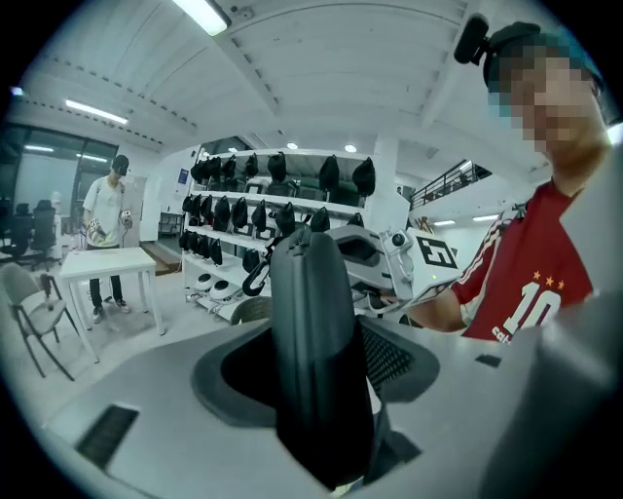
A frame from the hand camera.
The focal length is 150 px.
> What depth would a depth sensor at the camera report for the point at (207, 141) in m?
About 2.19 m.
> Which is nearer in depth, the point at (370, 220) or the point at (360, 199)?
The point at (360, 199).
> Depth check: is the point at (410, 285) in front of the point at (252, 225) from the camera's point of view? True or false?
True.
> Camera distance of the point at (202, 186) in m?
About 1.55 m.
> what is distance of the point at (263, 180) to the camera
I need it in m.
About 1.42 m.
> Based on this photo, what's the distance between the point at (360, 199) and the point at (263, 180) in m?
About 1.00 m.
